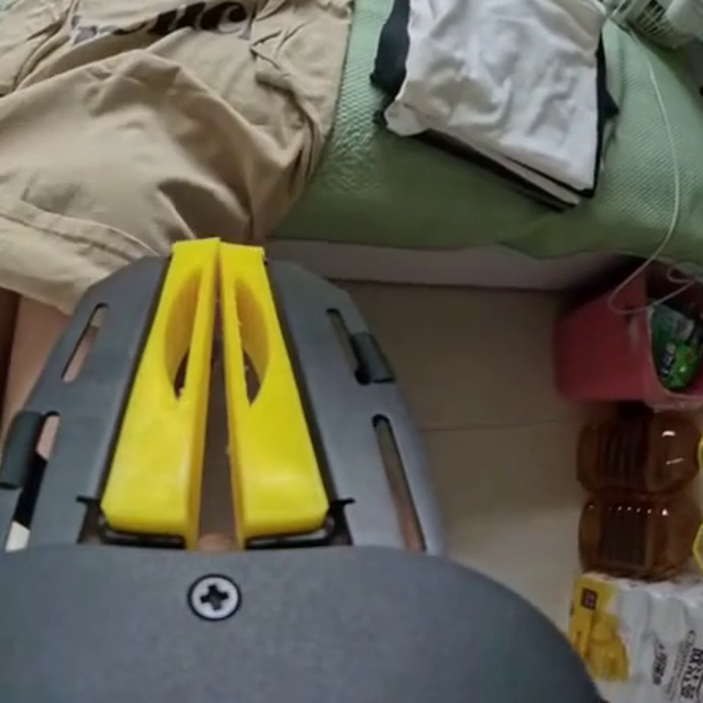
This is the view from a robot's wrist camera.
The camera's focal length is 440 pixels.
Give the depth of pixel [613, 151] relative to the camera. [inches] Around 20.4 inches.
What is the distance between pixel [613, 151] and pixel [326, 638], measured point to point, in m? approx 0.657 meters
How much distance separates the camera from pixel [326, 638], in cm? It's 5.1 centimeters away.
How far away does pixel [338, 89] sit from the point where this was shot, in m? It's roughly 0.418 meters from the lens.
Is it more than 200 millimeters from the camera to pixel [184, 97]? yes
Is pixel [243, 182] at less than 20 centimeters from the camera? no
